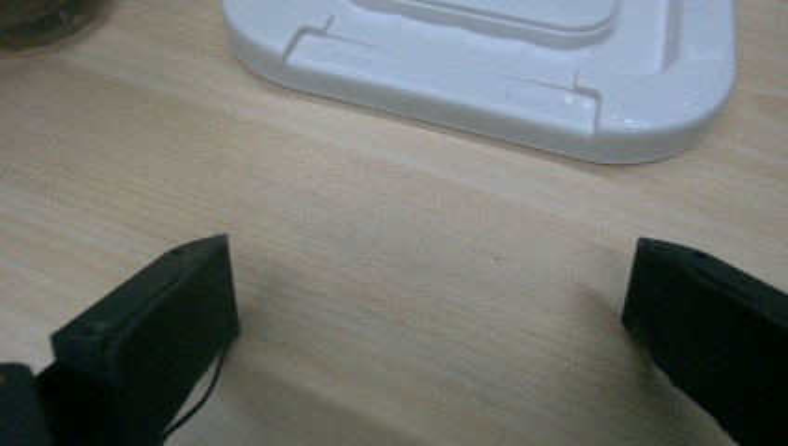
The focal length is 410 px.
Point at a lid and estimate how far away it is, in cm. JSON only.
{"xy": [484, 71], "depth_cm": 12.1}
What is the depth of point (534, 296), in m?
0.099
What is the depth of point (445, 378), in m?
0.090
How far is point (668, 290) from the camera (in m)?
0.071
